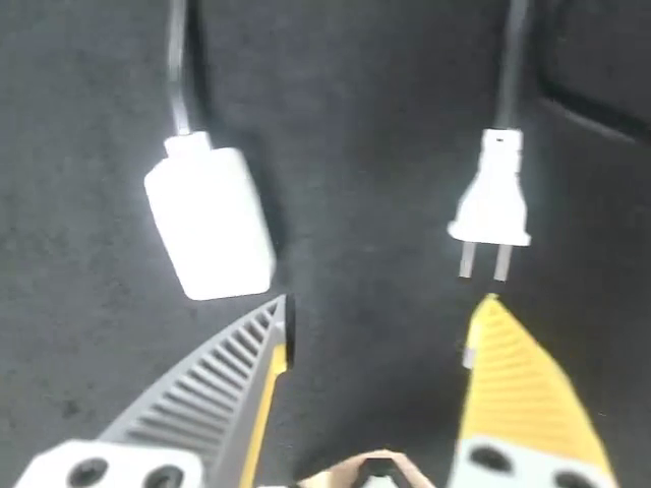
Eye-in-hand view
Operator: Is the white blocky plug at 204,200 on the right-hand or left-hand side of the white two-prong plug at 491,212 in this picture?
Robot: left
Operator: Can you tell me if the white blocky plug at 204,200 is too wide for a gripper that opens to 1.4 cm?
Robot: Yes
